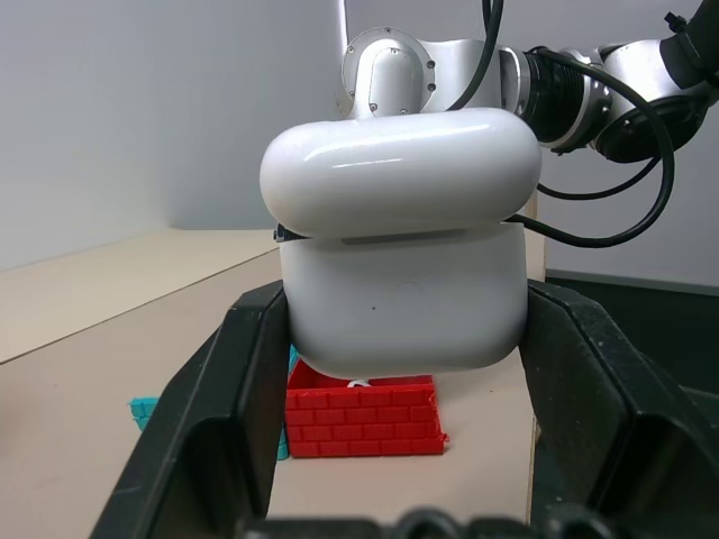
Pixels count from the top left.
Q1. the depth at point x=434, y=153 in inches? No need to be exact. Don't use digits.
A1. three inches

Q2. Let me check the distance from point x=670, y=44 to point x=434, y=153. In inches, please. No need to be exact. Don't use digits.
A2. twelve inches

Q3. Distance of point x=539, y=312 from the lens in inches? No need to be exact. Don't use digits.
A3. three inches

Q4. Estimate the distance between the camera and point x=440, y=99. In inches, please. No need to be exact. Don't use digits.
A4. ten inches

Q5. How far is point x=600, y=109 away from point x=539, y=312 in inches? No need to be exact. Don't use digits.
A5. ten inches

Q6. Along the viewing direction, how far away is point x=583, y=131 in inches? No need to be exact. Don't use digits.
A6. twelve inches

Q7. Find the distance between point x=317, y=219 and the camera. In inches, please. No need to be exact. Don't use digits.
A7. three inches

Q8. Could you check if point x=670, y=44 is closer to the camera than 4.9 inches?
A8. no

